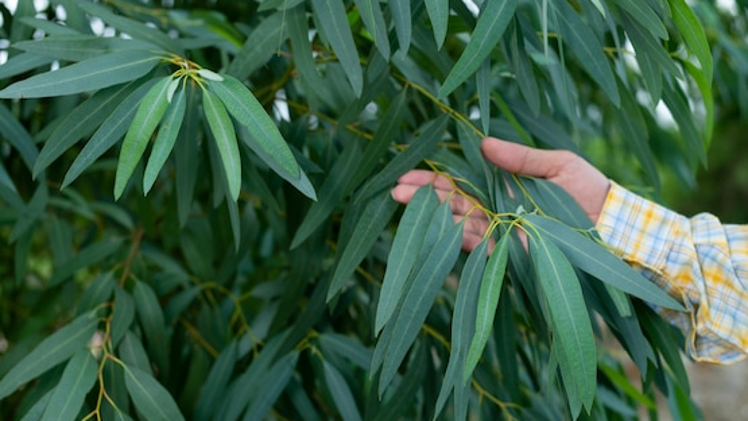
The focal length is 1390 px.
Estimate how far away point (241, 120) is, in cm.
104.9
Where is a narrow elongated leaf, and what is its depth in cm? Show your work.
Position in the image: (568, 323)
Edges: (539, 236), (588, 409)
Size in the image = √((588 − 539)² + (409 − 236)²) = 180 px
Physical size ≈ 13.4 cm
Depth = focal length × physical size ÷ size in the image = 1390 × 13.4 ÷ 180 = 103.5 cm
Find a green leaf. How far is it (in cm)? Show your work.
Position in the image: (417, 302)
Edges: (379, 393), (461, 221)
Size in the image = √((461 − 379)² + (393 − 221)²) = 191 px
Physical size ≈ 15.1 cm
Depth = focal length × physical size ÷ size in the image = 1390 × 15.1 ÷ 191 = 109.9 cm
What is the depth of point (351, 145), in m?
1.296
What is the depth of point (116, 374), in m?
1.256
